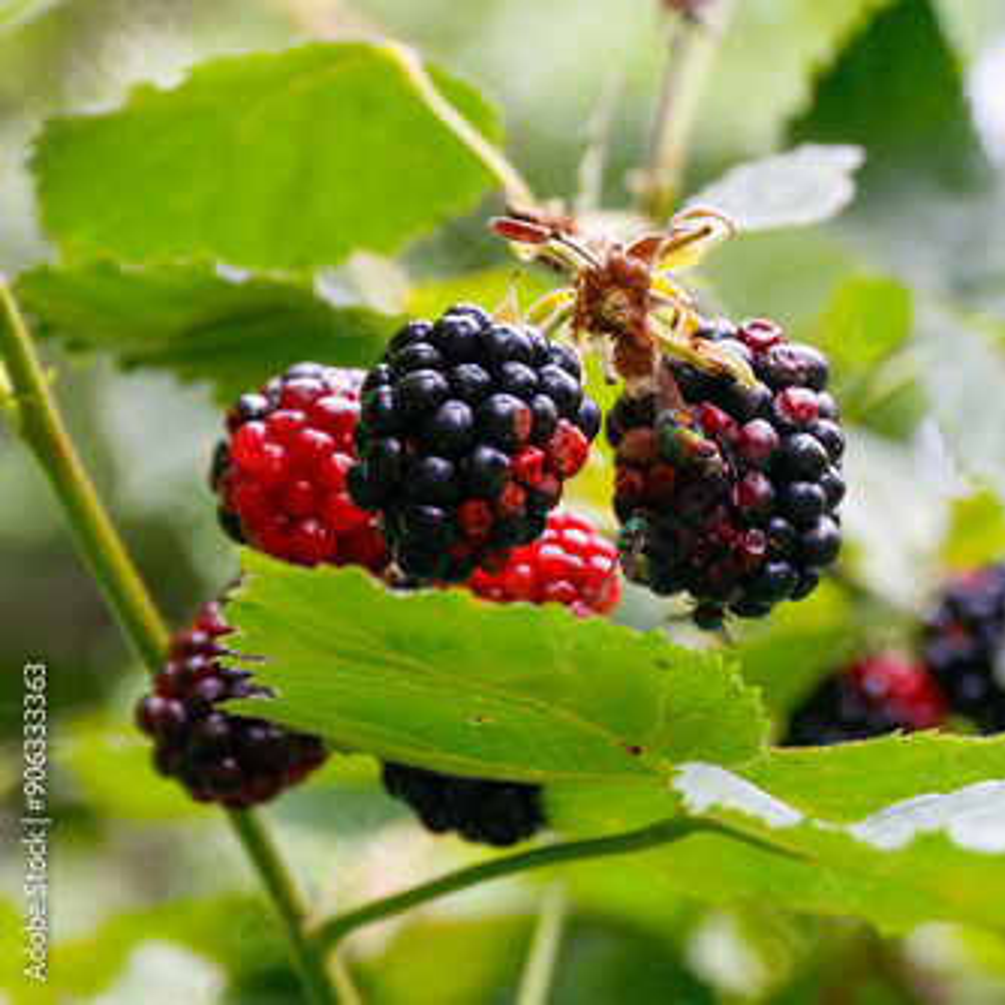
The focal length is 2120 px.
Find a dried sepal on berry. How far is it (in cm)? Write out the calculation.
Pixel: (627, 296)
Opposite edges: (491, 227), (750, 371)
Size in the image = √((750 - 491)² + (371 - 227)²) = 296 px
Actual size ≈ 2.5 cm
Distance = focal length · actual size / size in the image = 2120 · 2.5 / 296 = 17.9 cm
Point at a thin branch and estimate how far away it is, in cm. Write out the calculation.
Pixel: (537, 862)
Opposite edges: (314, 934), (801, 856)
Size in the image = √((801 - 314)² + (934 - 856)²) = 493 px
Actual size ≈ 4.3 cm
Distance = focal length · actual size / size in the image = 2120 · 4.3 / 493 = 18.5 cm
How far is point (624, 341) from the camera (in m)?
0.175
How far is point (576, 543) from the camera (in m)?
0.190
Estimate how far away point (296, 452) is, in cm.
18.3
